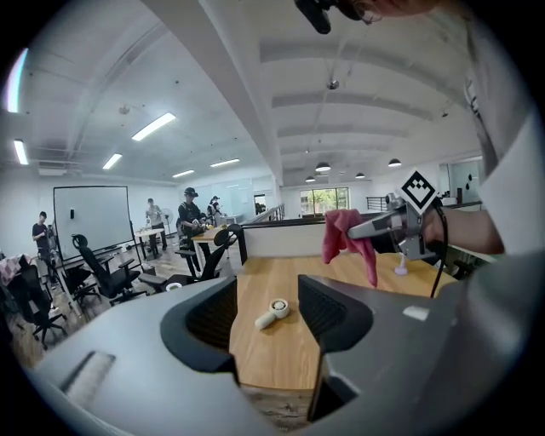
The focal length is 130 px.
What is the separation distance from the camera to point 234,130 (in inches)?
154.55

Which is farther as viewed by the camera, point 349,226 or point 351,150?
point 351,150

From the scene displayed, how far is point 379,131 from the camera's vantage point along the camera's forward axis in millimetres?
3708

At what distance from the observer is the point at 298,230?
927 mm

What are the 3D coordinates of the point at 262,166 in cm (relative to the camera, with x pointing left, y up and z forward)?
(35.3, 225.8, 561.5)

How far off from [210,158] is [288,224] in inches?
244.79

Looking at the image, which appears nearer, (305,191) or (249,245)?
(249,245)

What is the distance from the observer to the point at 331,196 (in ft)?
20.75

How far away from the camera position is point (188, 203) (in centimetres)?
206.4

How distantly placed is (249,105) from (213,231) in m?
1.96

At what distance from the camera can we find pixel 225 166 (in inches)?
225.35

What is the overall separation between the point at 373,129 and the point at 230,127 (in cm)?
535.0

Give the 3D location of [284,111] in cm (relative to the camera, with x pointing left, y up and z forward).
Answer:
(-41.9, 303.5, 313.0)

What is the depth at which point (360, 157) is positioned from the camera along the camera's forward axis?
220.55 inches

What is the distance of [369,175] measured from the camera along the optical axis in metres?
5.78

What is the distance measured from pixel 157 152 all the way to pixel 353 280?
643.8cm

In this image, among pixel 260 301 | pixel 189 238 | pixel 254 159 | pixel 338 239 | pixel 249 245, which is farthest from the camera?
pixel 254 159

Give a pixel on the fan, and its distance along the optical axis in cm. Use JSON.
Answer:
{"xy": [272, 313], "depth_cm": 40.1}
